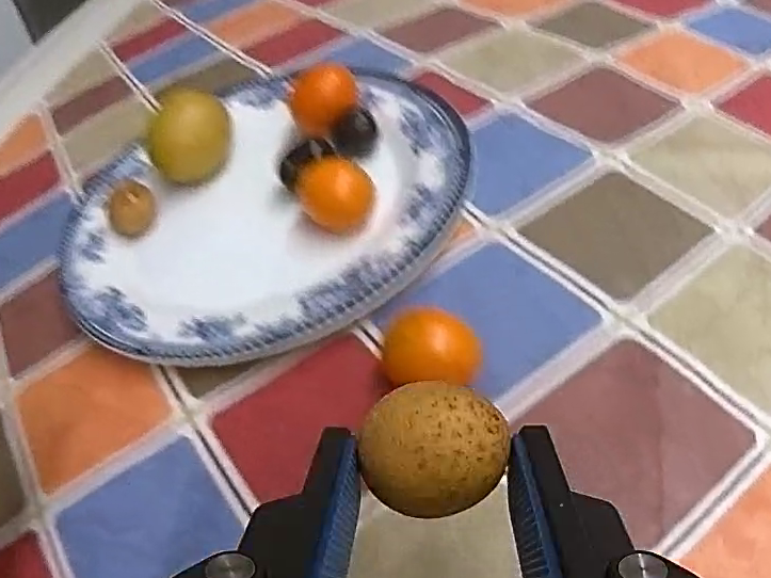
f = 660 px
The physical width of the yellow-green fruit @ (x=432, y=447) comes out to 2.6 cm.
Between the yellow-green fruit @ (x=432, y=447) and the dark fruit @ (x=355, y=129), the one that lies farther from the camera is the dark fruit.
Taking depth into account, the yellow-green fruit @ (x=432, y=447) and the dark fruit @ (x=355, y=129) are 24.0 cm apart.
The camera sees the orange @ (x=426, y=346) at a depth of 21.7 cm.
